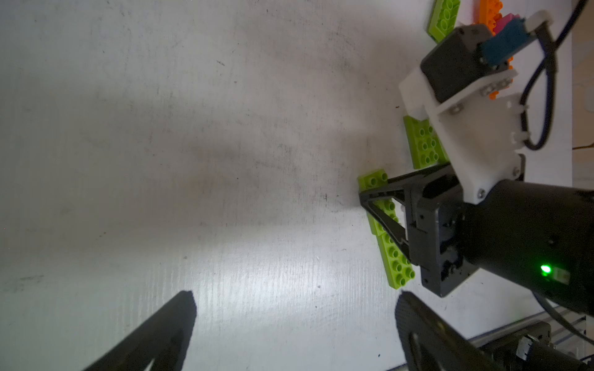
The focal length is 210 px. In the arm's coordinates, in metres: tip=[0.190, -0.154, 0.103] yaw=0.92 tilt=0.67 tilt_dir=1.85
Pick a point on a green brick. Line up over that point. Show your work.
Green brick: pixel (442, 23)
Going straight down, the gripper lands at: (249, 253)
Offset right in the picture: about 0.244 m
Offset up in the picture: about 0.257 m
Picture right, in the arm's axes = (cos(yaw), sin(yaw)) = (cos(0.92), sin(0.92)) = (0.606, 0.796)
Picture up, in the arm's axes = (-sin(yaw), cos(yaw)) = (-0.796, 0.606)
Move = offset right * picture right + offset up * picture up = 0.244 * (0.606, 0.796) + 0.257 * (-0.796, 0.606) = (-0.057, 0.350) m
Goal = tip + move = (0.190, -0.154) + (-0.057, 0.350) = (0.133, 0.196) m
Length of the move = sqrt((-0.057)^2 + 0.350^2) = 0.355 m
Lined up to begin with (within 0.02 m)? 0.355 >= 0.02, so no
